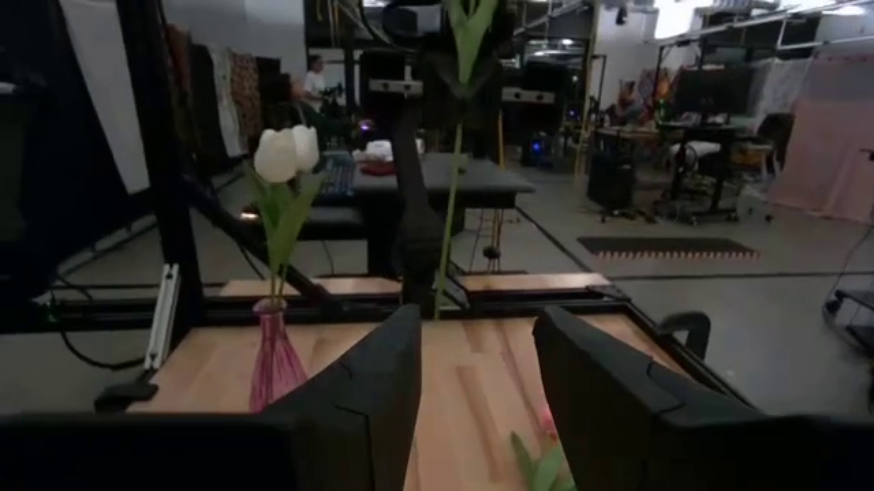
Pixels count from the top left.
### To bring the pink vase at [277, 375] toward the leaf at [523, 457], should the gripper drag it leftward in the image?
(A) yes (B) no
(B) no

### Printed on a clear overhead transparency and flipped over, which side of the stem at [459, 128] would the pink vase at [277, 375] show up on, right or left?
(A) left (B) right
(B) right

### If rows were numbered upward starting from the bottom edge, which of the pink vase at [277, 375] or the leaf at [523, 457] would be in a lower-numbered row?
(A) the leaf (B) the pink vase
(A) the leaf

### If the photo were flipped upside down, which of the stem at [459, 128] or the leaf at [523, 457] would end up nearer the top edge?
(A) the stem (B) the leaf
(B) the leaf

